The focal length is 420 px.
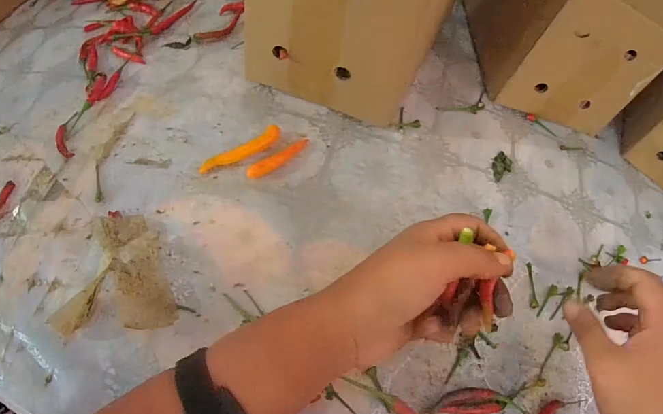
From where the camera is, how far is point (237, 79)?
394mm

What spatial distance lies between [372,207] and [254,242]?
3.79 inches

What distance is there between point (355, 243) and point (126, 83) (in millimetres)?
291

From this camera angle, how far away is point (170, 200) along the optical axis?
31.8cm

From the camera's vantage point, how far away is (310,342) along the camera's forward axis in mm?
201

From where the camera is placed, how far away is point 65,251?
0.942ft

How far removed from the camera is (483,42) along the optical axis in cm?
45.7

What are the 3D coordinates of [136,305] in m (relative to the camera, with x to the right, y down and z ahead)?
(-0.132, 0.058, 0.252)

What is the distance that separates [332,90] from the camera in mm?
359

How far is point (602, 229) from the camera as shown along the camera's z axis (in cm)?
36.1

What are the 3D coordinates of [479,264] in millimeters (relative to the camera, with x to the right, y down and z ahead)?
(81, 30, 217)

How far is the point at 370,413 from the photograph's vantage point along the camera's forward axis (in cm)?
25.2

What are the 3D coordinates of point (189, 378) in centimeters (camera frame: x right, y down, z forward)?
(-7.7, 8.4, 19.5)

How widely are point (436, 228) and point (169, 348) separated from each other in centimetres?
19.4

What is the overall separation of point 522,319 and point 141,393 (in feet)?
0.923

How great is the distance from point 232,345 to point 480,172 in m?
0.275

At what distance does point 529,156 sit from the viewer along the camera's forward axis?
0.393 metres

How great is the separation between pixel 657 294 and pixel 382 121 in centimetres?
26.8
